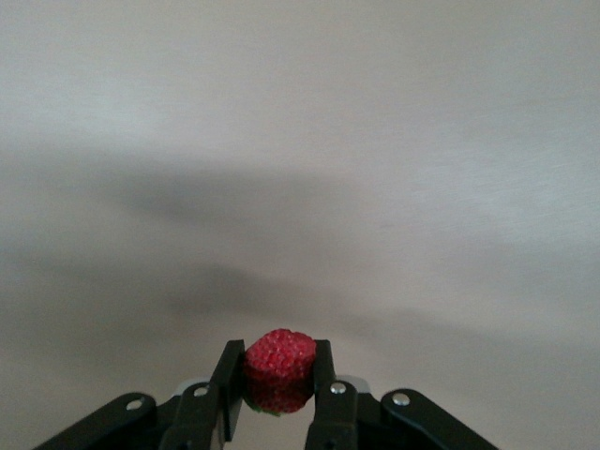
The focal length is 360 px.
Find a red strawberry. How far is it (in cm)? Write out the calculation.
Location: (277, 361)
Opposite edges: (275, 414), (282, 329)
Apparent span = sqrt((282 - 275)**2 + (414 - 329)**2) = 85 px
Real span ~ 3.2 cm
Distance = focal length * real span / apparent span = 360 * 3.2 / 85 = 13.6 cm
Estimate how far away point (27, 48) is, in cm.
25.6
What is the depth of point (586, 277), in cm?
21.9
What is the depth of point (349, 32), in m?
0.22
